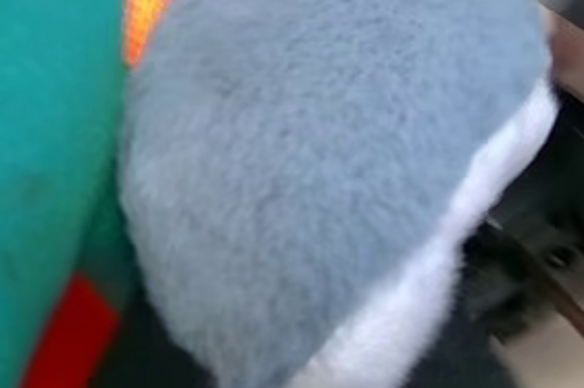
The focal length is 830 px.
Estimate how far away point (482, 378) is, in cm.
9.2
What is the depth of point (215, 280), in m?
0.10
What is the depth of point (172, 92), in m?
0.11
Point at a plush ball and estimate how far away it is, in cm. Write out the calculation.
Position in the image: (326, 149)
Edges: (121, 156), (451, 306)
Size in pixels = sqrt((451 - 121)^2 + (306 - 156)^2) = 362 px
Physical size: about 4.6 cm
Depth = focal length * physical size / size in pixels = 830 * 4.6 / 362 = 10.5 cm
